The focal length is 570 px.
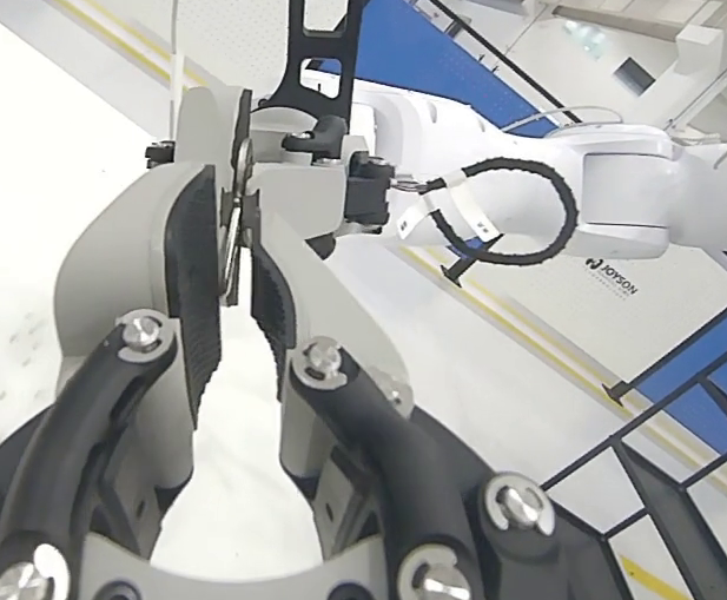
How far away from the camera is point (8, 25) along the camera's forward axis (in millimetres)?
1977

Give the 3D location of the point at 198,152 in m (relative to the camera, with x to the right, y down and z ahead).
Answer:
(-0.042, -0.038, 0.139)

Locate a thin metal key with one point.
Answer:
(236, 221)

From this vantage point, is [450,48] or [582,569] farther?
[450,48]

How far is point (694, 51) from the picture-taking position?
619.9cm

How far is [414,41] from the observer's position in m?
2.907

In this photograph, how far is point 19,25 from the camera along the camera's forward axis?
6.718ft

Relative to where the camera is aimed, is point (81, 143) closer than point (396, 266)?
Yes

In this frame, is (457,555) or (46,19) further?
(46,19)

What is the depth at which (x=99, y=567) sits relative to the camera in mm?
61

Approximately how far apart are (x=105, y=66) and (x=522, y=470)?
2.573 m

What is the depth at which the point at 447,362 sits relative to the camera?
282.7 cm

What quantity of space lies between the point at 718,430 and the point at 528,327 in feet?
5.511

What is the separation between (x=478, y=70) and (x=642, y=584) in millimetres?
2434

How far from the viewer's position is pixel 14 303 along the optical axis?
33.6 cm

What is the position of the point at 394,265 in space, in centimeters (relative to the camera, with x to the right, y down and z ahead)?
(16.8, -19.5, 327.2)

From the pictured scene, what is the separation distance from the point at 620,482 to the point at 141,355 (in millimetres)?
3511

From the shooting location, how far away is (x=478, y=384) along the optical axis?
288.1cm
